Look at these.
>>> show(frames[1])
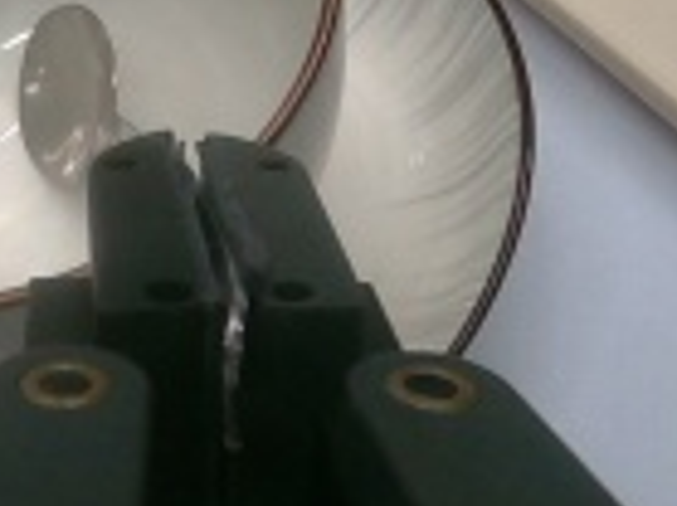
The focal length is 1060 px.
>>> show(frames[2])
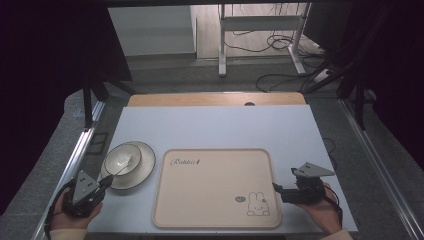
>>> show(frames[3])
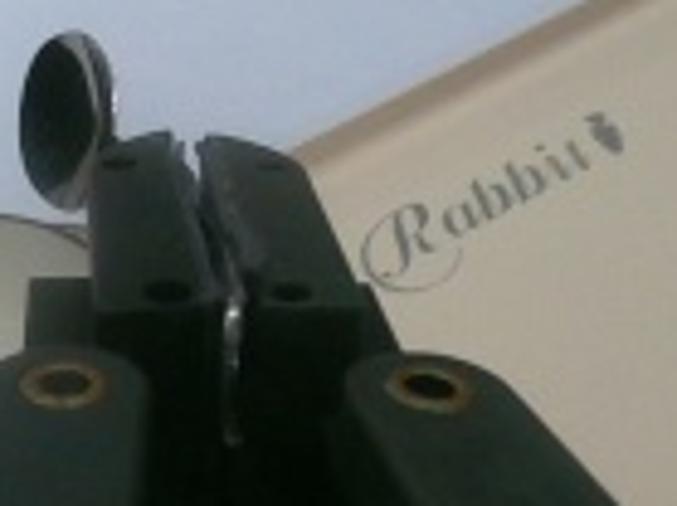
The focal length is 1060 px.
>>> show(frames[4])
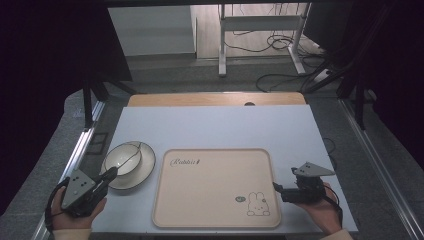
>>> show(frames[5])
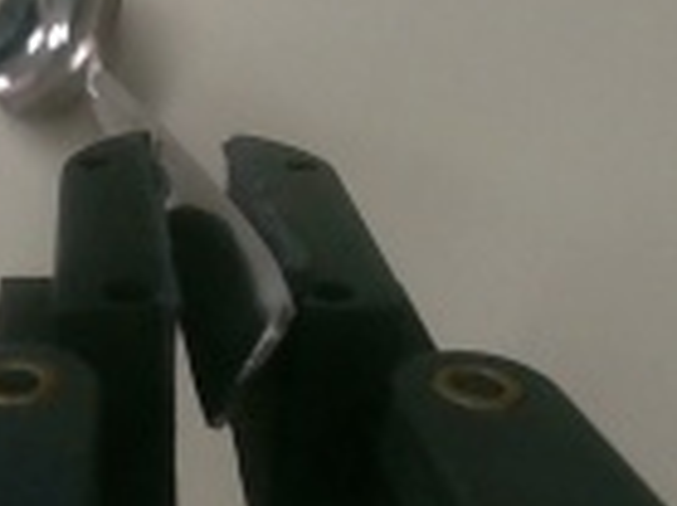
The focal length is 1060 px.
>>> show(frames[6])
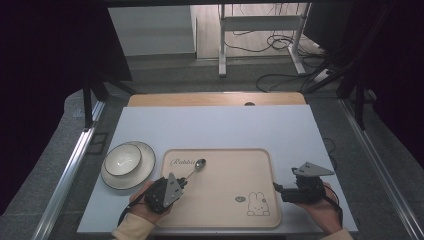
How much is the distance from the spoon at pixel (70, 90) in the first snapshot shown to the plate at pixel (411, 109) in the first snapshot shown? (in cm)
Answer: 7.1cm
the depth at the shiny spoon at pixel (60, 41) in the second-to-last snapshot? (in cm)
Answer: 20.0cm
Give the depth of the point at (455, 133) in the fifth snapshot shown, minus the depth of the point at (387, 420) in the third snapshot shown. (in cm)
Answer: 10.9cm
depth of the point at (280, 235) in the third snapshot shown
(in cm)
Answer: 9.9cm
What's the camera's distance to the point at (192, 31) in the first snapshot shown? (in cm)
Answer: 21.2cm
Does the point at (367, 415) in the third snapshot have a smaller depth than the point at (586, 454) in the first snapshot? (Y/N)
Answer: Y
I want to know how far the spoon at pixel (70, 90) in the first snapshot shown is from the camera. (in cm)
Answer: 20.6cm
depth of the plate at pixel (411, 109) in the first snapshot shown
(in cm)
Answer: 22.8cm
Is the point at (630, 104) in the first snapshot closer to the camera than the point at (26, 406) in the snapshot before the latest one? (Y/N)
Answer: N
